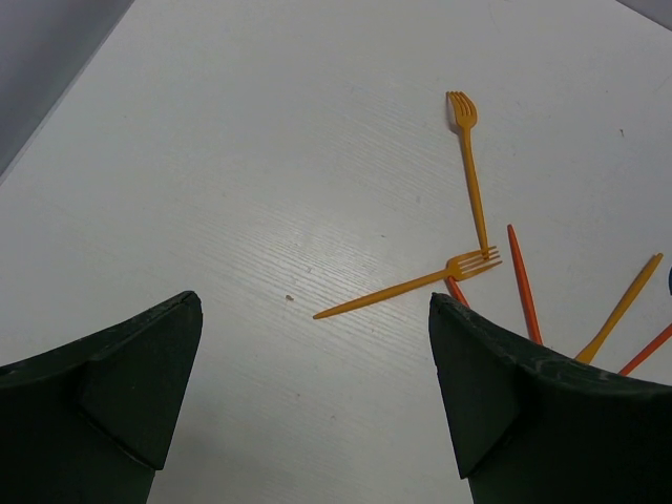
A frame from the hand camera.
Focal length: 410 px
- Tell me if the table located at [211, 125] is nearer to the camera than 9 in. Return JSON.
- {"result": false}
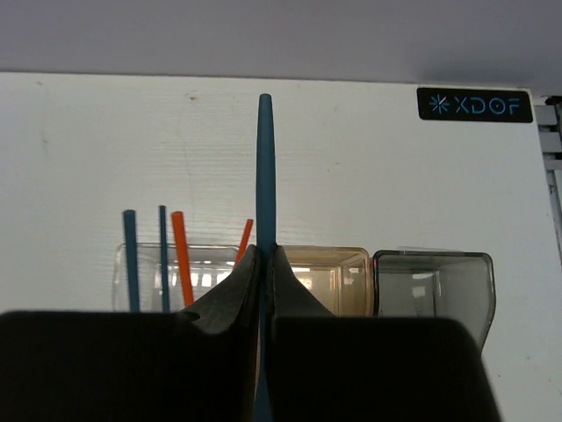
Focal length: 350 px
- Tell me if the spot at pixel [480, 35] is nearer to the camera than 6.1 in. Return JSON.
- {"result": false}
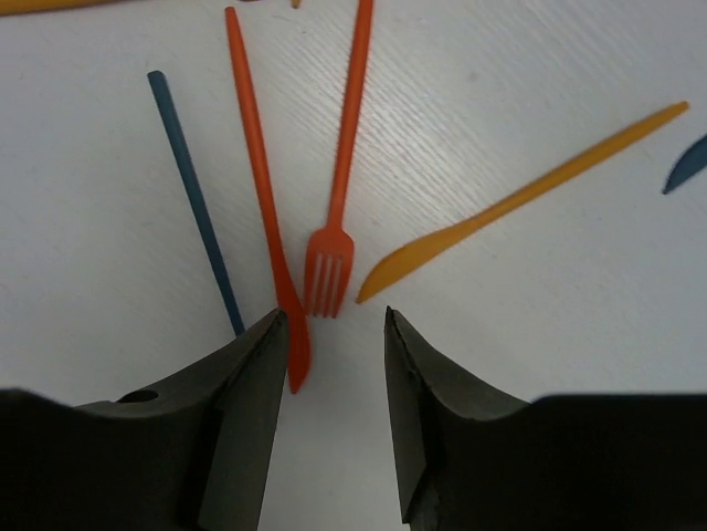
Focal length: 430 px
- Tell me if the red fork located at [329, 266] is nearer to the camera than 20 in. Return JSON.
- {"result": true}
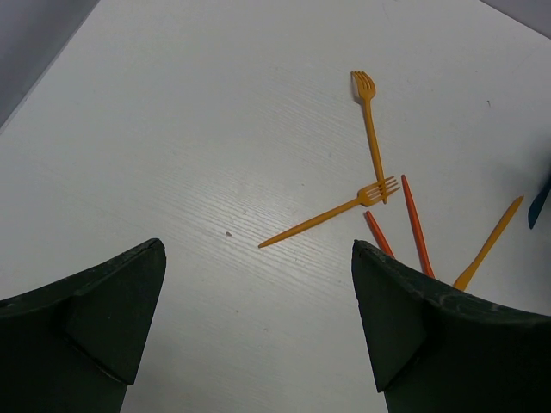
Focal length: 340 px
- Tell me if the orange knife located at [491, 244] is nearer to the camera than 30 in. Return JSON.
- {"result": true}
